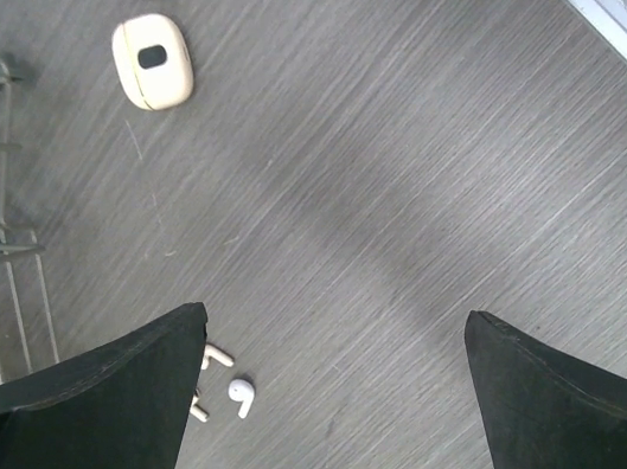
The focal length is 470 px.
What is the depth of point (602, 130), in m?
0.268
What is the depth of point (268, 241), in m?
0.314
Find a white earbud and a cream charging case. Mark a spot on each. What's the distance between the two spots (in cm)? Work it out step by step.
White earbud: pixel (240, 393), depth ≈ 33.3 cm
Cream charging case: pixel (153, 59), depth ≈ 27.6 cm
Offset in the image plane ≈ 21.9 cm
Depth offset = 33.3 - 27.6 = 5.7 cm
Distance = √(offset in the image plane² + depth offset²) = √(21.9² + 5.7²) = 22.6 cm
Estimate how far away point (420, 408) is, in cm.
32.3
